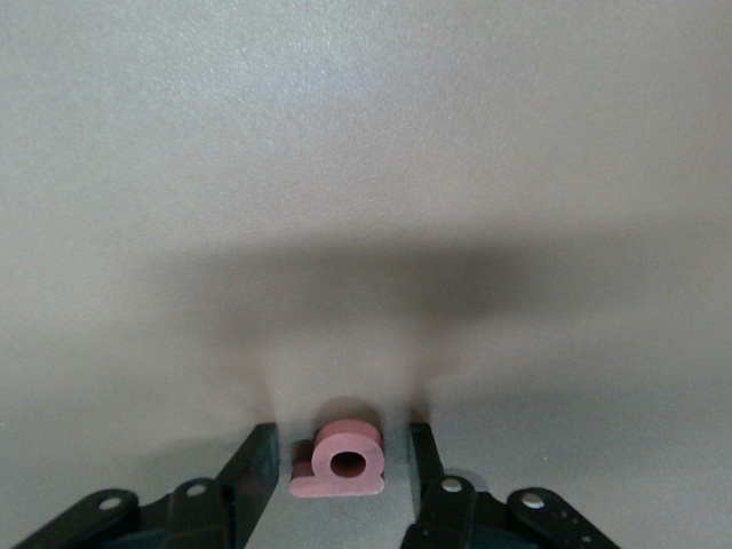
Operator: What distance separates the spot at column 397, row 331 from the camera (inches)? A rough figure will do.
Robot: 6 in from the camera.
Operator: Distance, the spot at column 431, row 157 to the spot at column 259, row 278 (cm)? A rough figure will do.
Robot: Close to 6 cm.
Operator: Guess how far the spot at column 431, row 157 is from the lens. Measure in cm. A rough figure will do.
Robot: Looks like 13 cm.
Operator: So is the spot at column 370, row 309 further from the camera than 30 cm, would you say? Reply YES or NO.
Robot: NO
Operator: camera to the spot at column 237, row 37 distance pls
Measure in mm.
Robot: Roughly 121 mm from the viewpoint.
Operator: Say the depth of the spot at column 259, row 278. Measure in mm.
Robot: About 139 mm.
